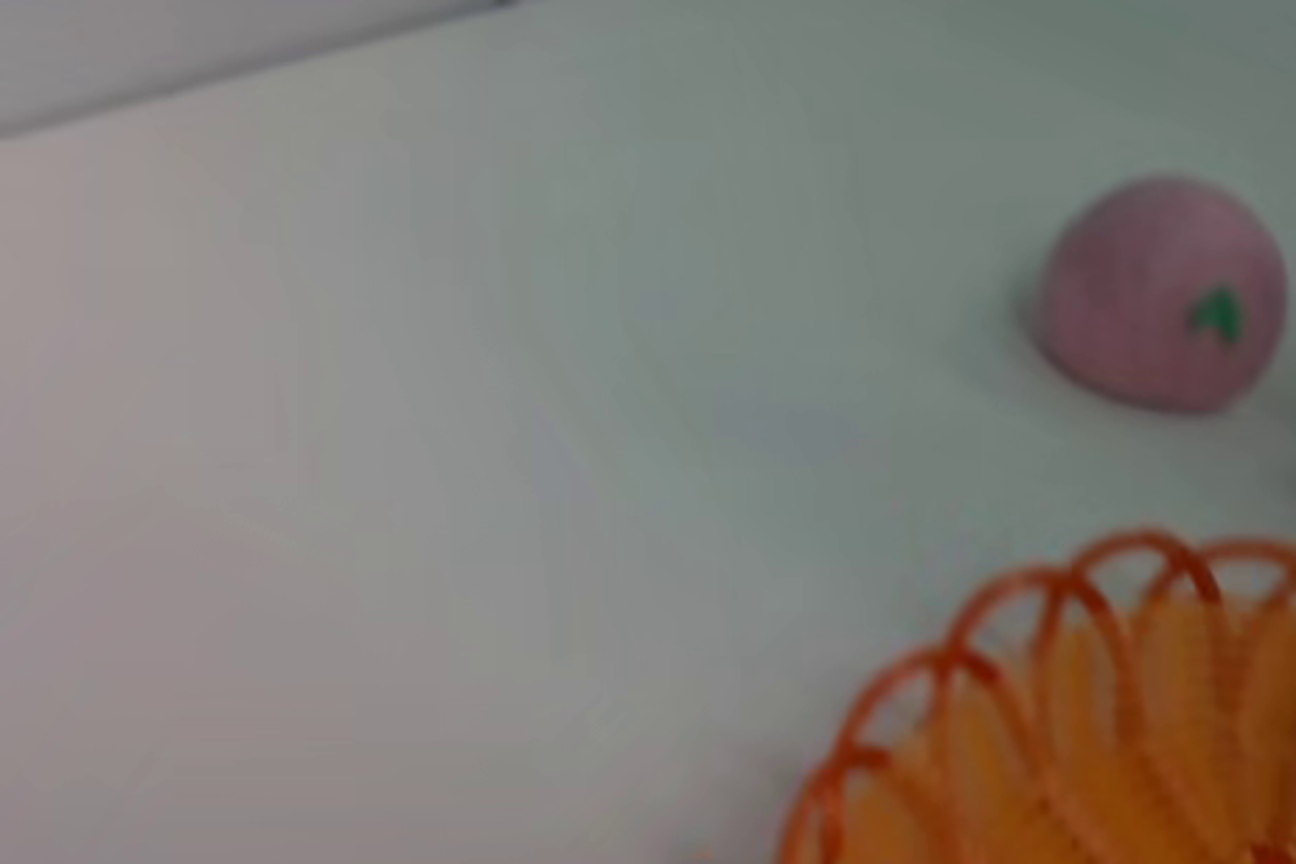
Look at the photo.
- true width of the peach: 6 centimetres.
- the peach range from camera: 42 centimetres.
